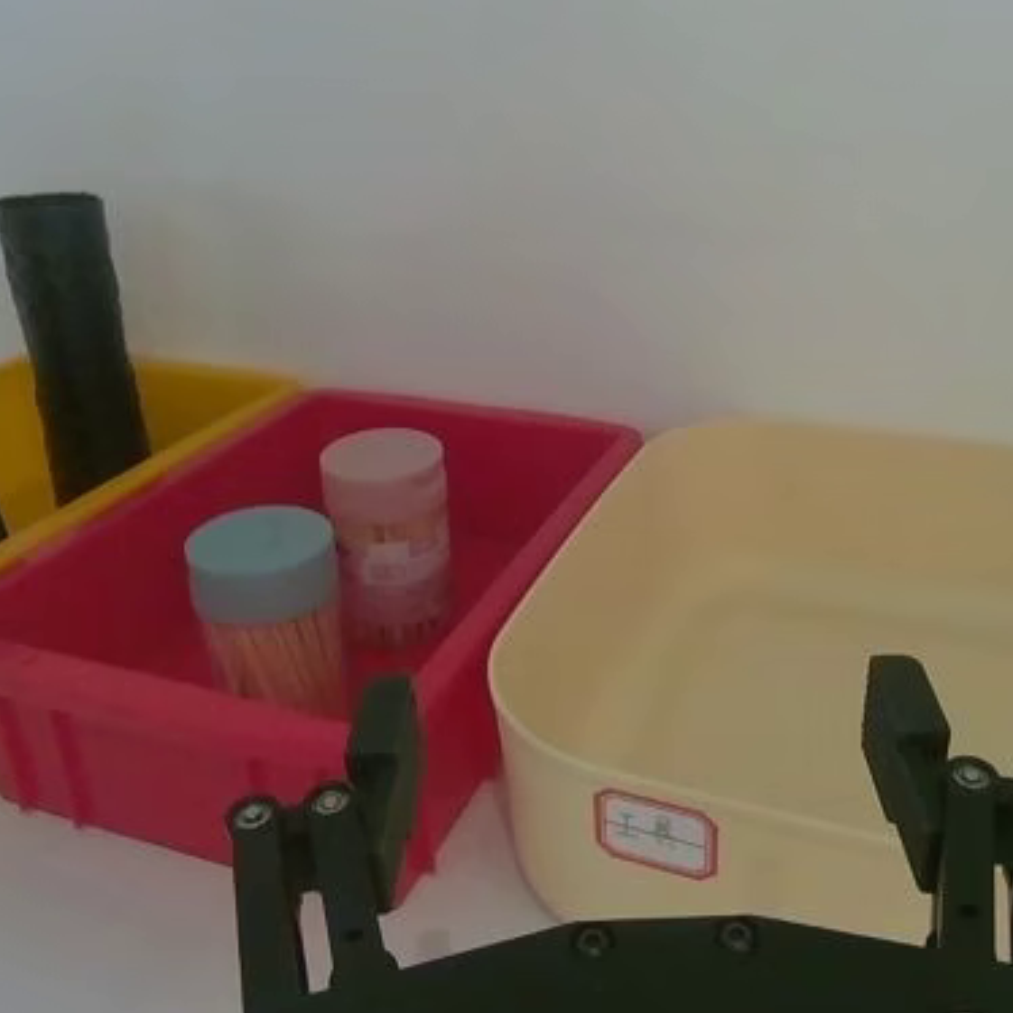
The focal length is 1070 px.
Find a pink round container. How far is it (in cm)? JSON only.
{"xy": [380, 472], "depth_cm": 41.3}
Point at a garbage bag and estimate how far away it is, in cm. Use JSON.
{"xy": [63, 280], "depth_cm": 46.8}
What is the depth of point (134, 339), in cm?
57.6
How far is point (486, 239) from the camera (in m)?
0.486
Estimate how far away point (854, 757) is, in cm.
38.6
